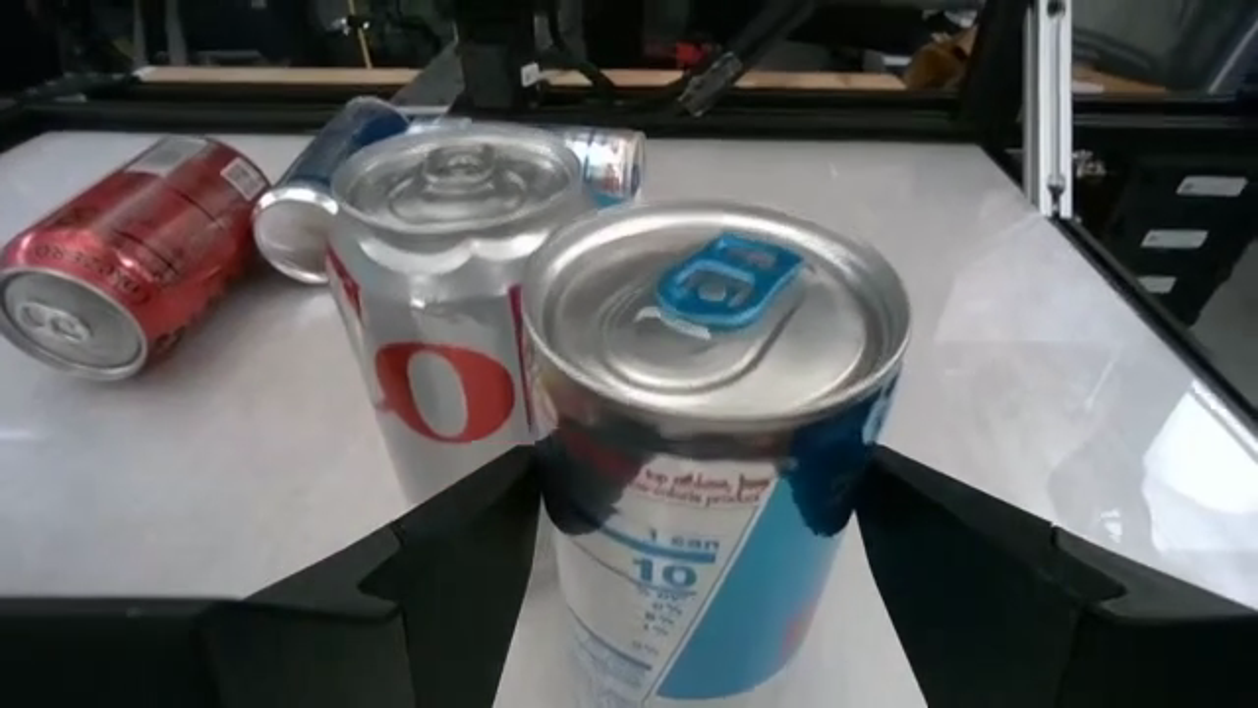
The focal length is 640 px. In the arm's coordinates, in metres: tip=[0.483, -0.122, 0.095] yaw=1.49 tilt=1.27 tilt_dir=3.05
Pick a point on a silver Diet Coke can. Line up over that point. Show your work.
Silver Diet Coke can: at (443, 337)
Going straight down, the gripper lands at: (693, 471)
Error right in the picture ≈ -0.051 m
Error up in the picture ≈ 0.034 m
Picture right, in the arm's axes = (cos(yaw), sin(yaw)) = (cos(1.49), sin(1.49)) = (0.081, 0.997)
Picture up, in the arm's axes = (-sin(yaw), cos(yaw)) = (-0.997, 0.081)
Move = error right * picture right + error up * picture up = -0.051 * (0.081, 0.997) + 0.034 * (-0.997, 0.081) = (-0.038, -0.048) m
Goal = tip + move = (0.483, -0.122) + (-0.038, -0.048) = (0.445, -0.170) m
Distance to move = sqrt((-0.038)^2 + (-0.048)^2) = 0.061 m
Lined up before moving (within 0.02 m)? 0.061 >= 0.02, so no
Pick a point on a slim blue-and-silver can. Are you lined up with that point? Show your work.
Slim blue-and-silver can: at (718, 433)
Going straight down, the gripper lands at: (693, 471)
Error right in the picture ≈ -0.001 m
Error up in the picture ≈ -0.021 m, after correcting for the viewing angle (in raw pixels, the point is above the landing spot)
Picture right, in the arm's axes = (cos(yaw), sin(yaw)) = (cos(1.49), sin(1.49)) = (0.081, 0.997)
Picture up, in the arm's axes = (-sin(yaw), cos(yaw)) = (-0.997, 0.081)
Move = error right * picture right + error up * picture up = -0.001 * (0.081, 0.997) + (-0.021) * (-0.997, 0.081) = (0.021, -0.003) m
Goal = tip + move = (0.483, -0.122) + (0.021, -0.003) = (0.504, -0.125) m
Distance to move = sqrt(0.021^2 + (-0.003)^2) = 0.021 m
Lined up (within 0.02 m)? 0.021 >= 0.02, so no
